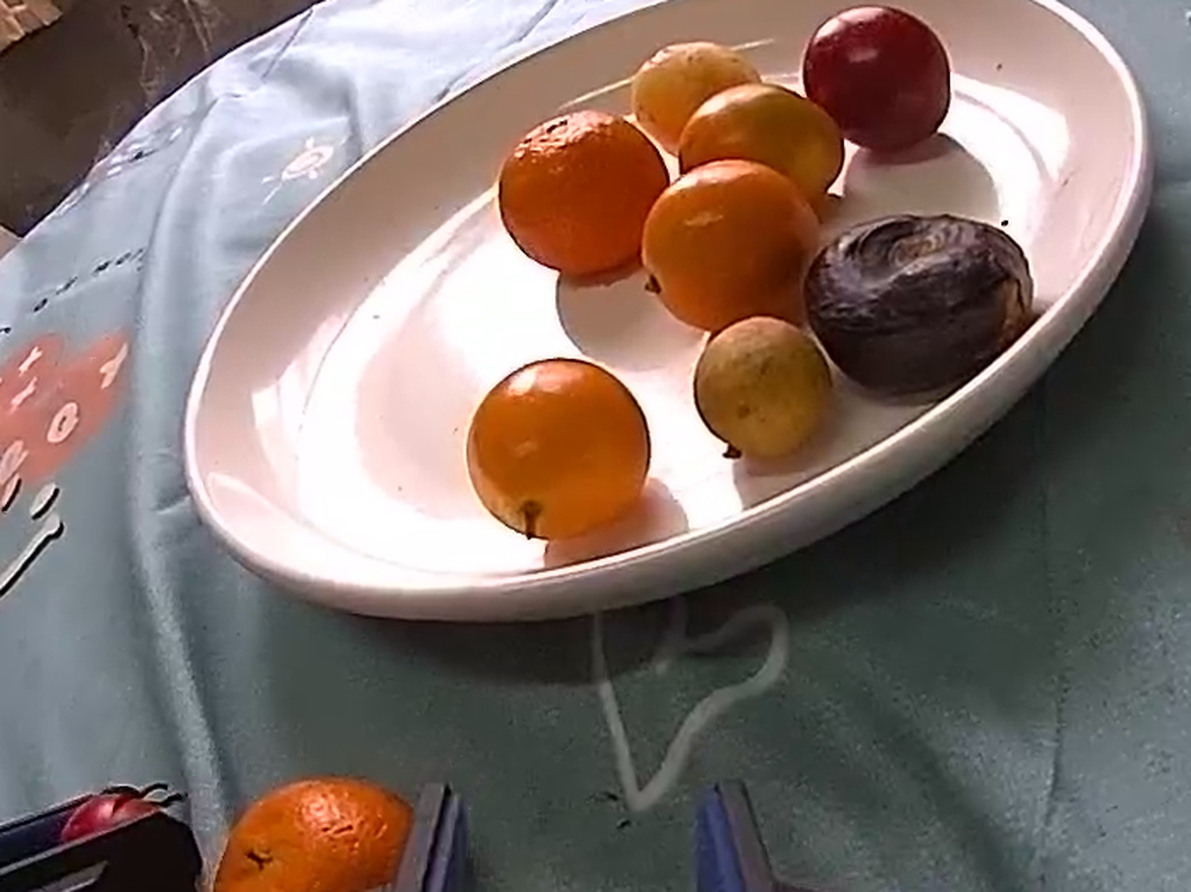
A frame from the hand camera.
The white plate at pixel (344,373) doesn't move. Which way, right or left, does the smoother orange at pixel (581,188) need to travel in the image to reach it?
left
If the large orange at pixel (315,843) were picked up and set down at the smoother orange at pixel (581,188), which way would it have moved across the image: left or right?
right
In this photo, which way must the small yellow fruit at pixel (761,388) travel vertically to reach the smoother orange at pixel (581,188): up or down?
up
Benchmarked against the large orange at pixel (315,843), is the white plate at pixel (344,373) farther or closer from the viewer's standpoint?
farther
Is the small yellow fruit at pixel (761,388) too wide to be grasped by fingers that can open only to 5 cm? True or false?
False
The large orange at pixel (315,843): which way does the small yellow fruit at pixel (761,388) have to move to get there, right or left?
left
